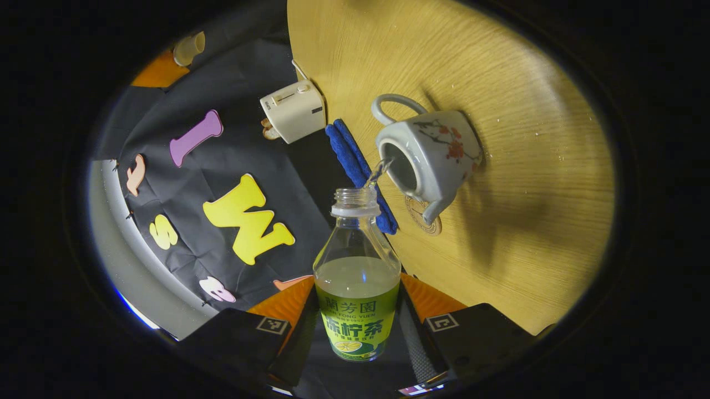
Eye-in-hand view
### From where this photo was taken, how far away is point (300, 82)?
around 34.9 cm

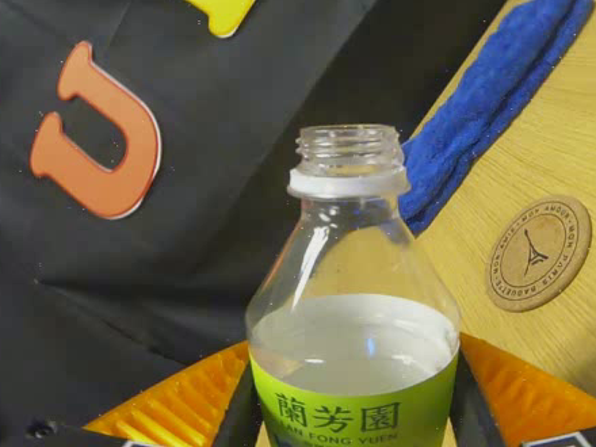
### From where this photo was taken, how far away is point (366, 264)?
around 10.3 cm

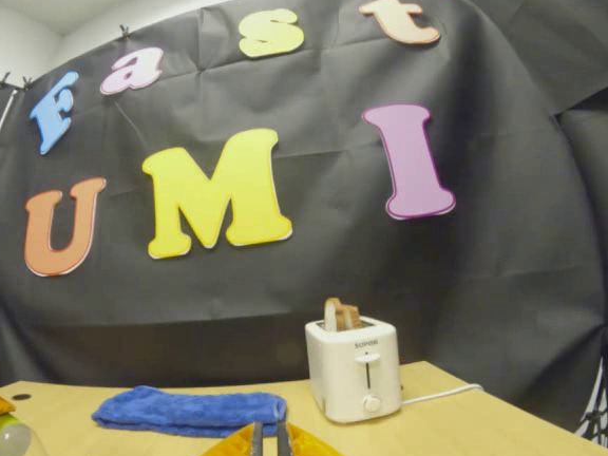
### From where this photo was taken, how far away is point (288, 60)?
around 86.2 cm

